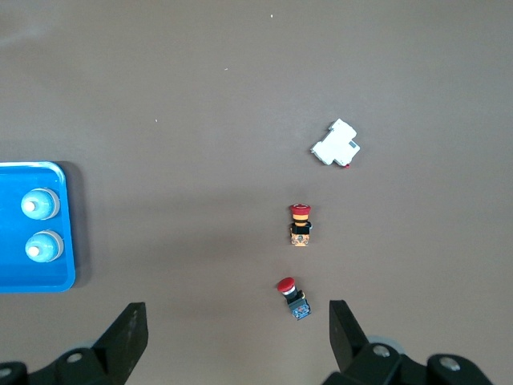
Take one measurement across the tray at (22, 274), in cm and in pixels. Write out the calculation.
True size ≈ 26.7 cm
Opposite edges: (37, 162), (37, 292)
Size in the image = 292 − 162 = 130 px
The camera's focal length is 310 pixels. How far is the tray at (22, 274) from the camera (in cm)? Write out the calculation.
Depth = focal length × true size ÷ size in the image = 310 × 26.7 ÷ 130 = 63.7 cm
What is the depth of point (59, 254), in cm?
62.5
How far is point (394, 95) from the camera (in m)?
0.58
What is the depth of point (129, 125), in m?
0.61
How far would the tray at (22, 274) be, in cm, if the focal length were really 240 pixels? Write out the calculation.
Depth = focal length × true size ÷ size in the image = 240 × 26.7 ÷ 130 = 49.3 cm
